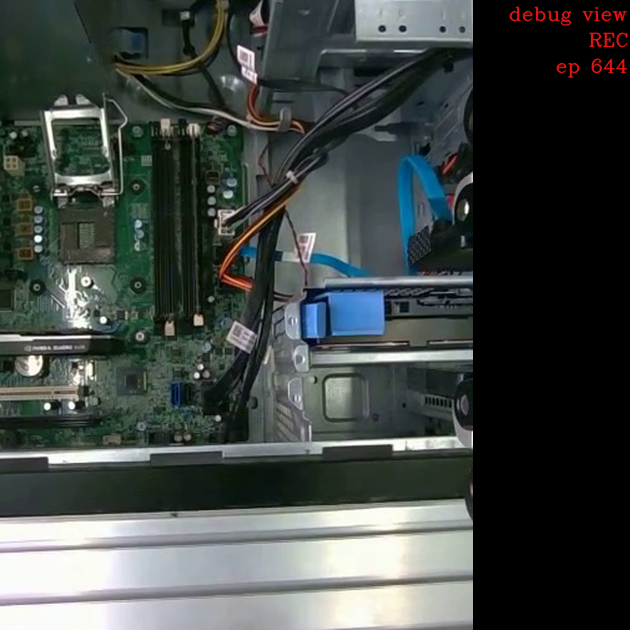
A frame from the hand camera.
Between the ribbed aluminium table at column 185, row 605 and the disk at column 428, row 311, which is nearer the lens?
the disk
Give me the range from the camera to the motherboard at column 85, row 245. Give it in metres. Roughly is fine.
about 0.37m
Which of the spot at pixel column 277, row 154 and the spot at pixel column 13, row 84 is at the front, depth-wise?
the spot at pixel column 13, row 84
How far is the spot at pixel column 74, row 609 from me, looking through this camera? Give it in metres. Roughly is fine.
about 0.36m
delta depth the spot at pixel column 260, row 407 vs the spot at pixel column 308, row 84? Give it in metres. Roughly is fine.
about 0.05m
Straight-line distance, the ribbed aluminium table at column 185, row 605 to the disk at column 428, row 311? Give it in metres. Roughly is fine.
about 0.29m
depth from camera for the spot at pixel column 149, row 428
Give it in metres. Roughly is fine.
about 0.36m
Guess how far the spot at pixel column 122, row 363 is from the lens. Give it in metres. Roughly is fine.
about 0.37m
